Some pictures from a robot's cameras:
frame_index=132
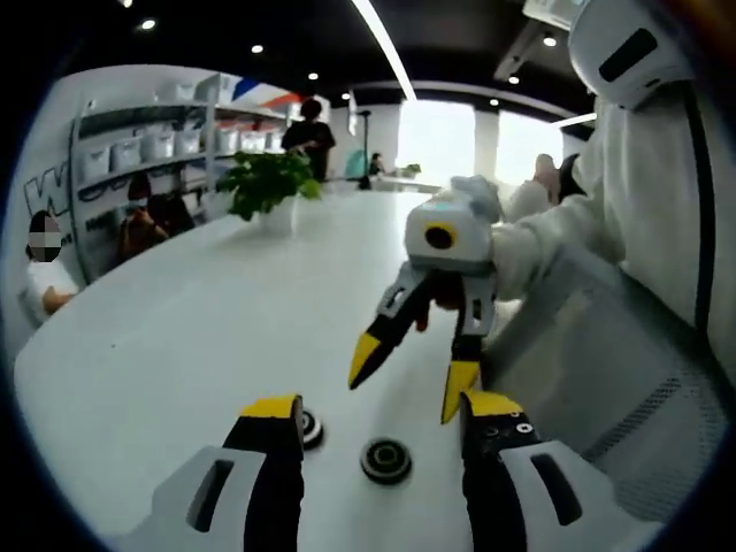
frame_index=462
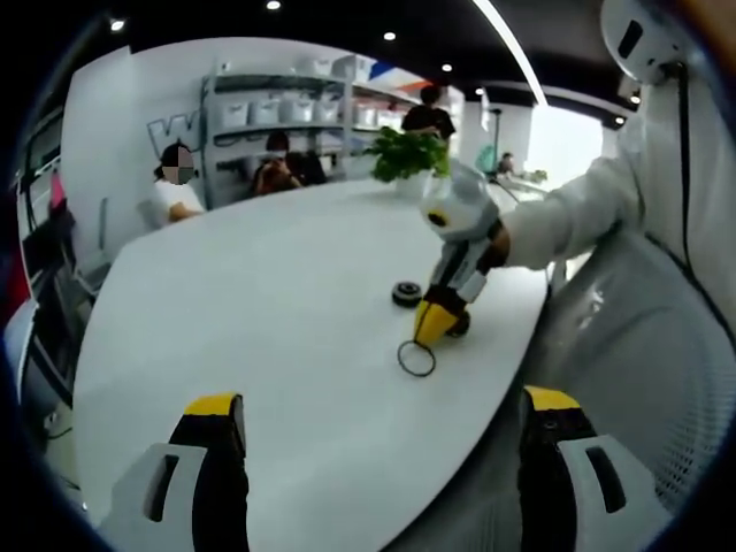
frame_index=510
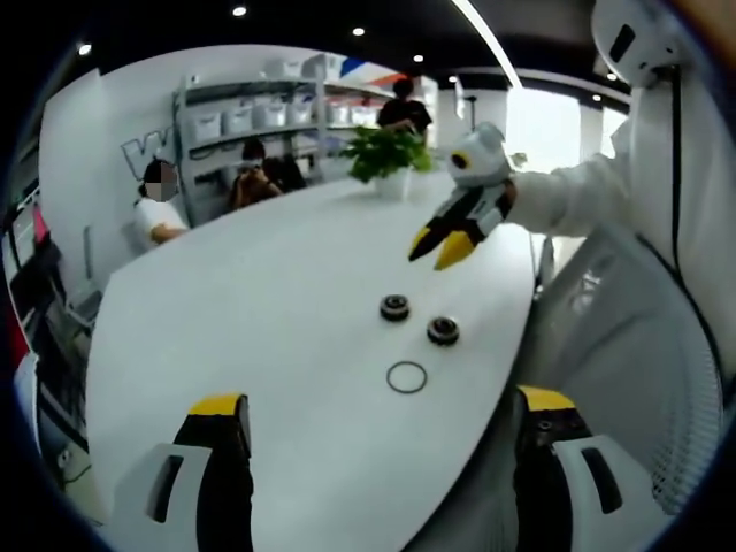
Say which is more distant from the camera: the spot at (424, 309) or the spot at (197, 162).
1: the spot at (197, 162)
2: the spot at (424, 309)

1

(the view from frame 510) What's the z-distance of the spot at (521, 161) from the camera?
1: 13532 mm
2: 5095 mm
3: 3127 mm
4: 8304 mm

3

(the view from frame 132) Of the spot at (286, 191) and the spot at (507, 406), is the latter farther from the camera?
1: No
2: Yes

1

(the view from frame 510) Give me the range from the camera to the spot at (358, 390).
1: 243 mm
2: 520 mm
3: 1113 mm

1

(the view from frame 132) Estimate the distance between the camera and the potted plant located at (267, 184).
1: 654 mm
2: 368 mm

1

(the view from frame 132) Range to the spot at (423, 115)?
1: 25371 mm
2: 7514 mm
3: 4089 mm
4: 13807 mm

3

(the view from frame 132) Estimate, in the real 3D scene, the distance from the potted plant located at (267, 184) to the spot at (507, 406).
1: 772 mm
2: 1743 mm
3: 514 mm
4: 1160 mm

1

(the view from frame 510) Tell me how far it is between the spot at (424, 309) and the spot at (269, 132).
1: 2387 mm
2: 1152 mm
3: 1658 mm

1

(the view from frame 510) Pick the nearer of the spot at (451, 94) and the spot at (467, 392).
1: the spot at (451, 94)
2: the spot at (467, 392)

2

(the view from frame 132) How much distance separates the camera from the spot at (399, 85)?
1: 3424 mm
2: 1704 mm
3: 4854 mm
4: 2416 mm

1

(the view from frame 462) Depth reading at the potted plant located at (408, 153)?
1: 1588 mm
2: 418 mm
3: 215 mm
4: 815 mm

4

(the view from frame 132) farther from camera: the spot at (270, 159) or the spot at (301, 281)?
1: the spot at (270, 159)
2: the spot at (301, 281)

1

